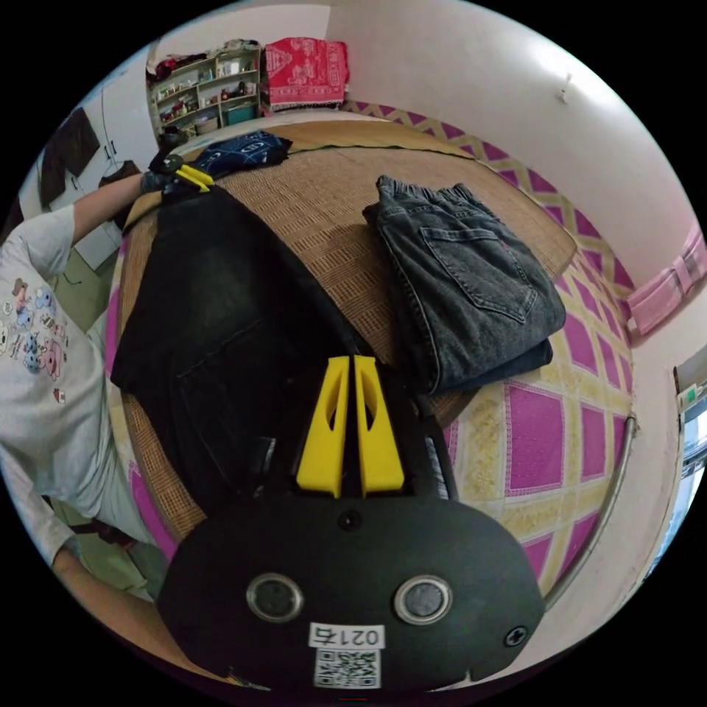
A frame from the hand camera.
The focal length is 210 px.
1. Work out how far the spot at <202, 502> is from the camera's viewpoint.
17.6 cm
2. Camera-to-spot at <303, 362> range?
25.5 cm
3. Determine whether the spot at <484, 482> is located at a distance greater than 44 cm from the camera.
no
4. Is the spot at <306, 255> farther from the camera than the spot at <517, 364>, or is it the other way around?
the spot at <306, 255>
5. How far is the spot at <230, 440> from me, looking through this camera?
21.0 cm
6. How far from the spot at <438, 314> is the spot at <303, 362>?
17.7 cm
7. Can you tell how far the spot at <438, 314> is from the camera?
23.7 cm
